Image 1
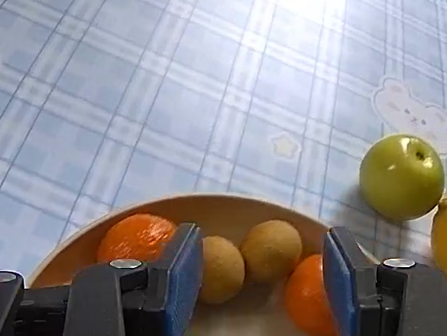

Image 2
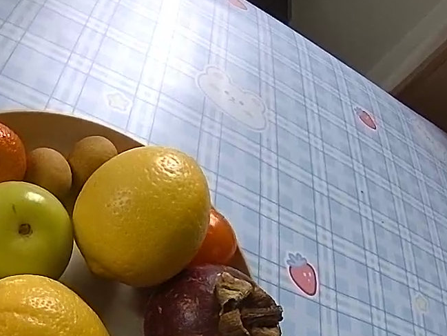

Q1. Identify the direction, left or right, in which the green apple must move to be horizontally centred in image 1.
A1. left

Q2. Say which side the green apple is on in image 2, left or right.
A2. left

